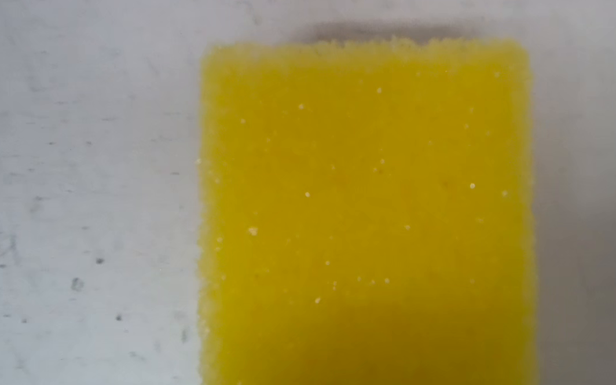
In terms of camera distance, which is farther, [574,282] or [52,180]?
[52,180]

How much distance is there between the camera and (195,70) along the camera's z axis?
0.125m

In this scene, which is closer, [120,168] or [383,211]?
[383,211]

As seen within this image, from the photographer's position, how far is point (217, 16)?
12.5 centimetres

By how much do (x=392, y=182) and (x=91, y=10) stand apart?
109mm

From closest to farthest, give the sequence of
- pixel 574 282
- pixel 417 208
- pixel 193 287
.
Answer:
pixel 417 208 → pixel 574 282 → pixel 193 287

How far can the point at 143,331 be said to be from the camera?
119mm

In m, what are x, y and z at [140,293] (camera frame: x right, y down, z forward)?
(-0.047, 0.028, 0.120)

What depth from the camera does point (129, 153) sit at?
0.126 m

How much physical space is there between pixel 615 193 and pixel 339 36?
8.7 cm

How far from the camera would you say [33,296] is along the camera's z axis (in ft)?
0.418

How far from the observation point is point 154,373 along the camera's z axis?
117 mm

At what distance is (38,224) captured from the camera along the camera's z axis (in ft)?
0.425

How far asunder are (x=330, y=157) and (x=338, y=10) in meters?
0.058

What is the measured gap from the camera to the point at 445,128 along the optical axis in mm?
75

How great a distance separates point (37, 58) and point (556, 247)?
16.0cm

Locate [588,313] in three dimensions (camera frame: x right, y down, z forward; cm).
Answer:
(7.6, 3.0, 9.3)

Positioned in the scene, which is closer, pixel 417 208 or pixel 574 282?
pixel 417 208

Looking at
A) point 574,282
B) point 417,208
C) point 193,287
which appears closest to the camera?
point 417,208

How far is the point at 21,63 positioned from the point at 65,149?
2.8 centimetres

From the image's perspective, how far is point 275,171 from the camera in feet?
0.262

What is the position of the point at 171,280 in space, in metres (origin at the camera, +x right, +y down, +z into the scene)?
(-0.038, 0.024, 0.119)

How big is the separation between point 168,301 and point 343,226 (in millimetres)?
67
